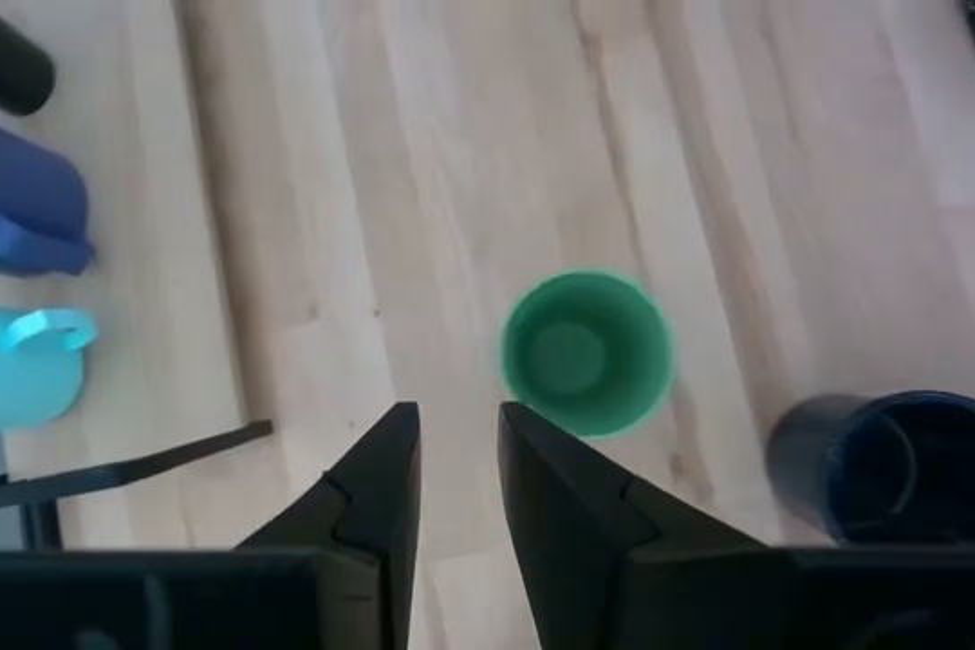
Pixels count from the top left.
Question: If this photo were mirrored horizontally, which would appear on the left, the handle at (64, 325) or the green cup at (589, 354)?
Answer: the green cup

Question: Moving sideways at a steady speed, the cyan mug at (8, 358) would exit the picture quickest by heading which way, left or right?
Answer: left

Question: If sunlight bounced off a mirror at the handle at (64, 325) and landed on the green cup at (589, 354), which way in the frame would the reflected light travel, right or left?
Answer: right

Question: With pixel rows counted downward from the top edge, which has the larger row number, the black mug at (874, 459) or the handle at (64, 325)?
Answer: the black mug

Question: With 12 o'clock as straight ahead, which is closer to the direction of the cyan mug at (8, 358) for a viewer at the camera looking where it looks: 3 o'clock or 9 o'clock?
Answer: 9 o'clock

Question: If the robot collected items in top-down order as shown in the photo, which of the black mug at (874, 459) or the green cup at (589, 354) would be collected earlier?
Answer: the green cup

